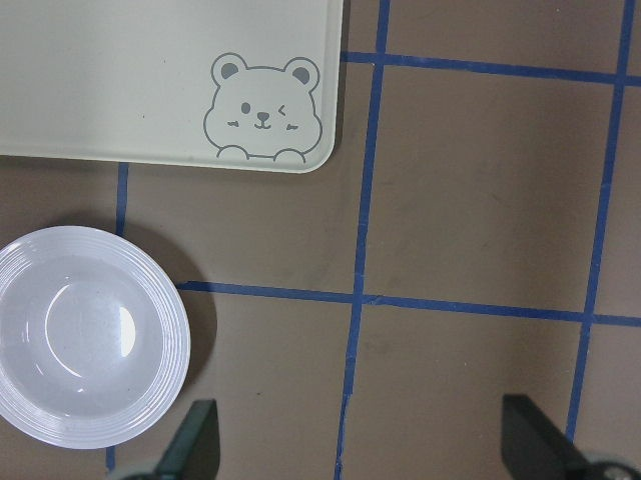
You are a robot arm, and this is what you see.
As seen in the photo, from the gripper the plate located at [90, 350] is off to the left.
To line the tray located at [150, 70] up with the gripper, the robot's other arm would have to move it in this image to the right.
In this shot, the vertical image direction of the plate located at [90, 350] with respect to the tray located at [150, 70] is down.
